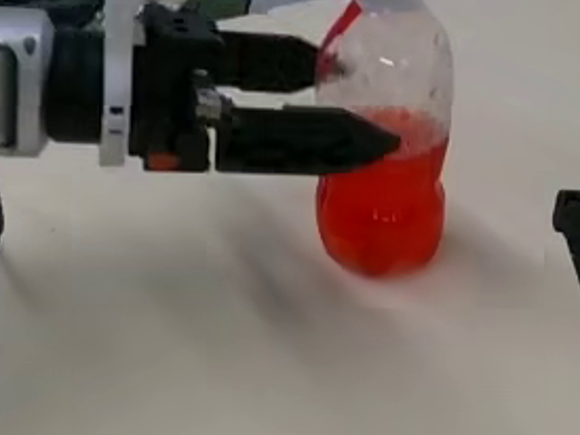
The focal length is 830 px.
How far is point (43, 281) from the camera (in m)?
0.38
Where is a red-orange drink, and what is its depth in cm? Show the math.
Position in the image: (382, 212)
Endpoints: (319, 188), (444, 195)
Span in the image = √((444 - 319)² + (195 - 188)²) = 125 px
Physical span ≈ 5.5 cm
Depth = focal length · physical span / span in the image = 830 · 5.5 / 125 = 36.5 cm
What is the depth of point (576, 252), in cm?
10.0
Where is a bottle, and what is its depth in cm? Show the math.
Position in the image: (387, 66)
Endpoints: (340, 106), (450, 106)
Span in the image = 450 - 340 = 110 px
Physical span ≈ 4.7 cm
Depth = focal length · physical span / span in the image = 830 · 4.7 / 110 = 35.5 cm
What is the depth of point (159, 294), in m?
0.37
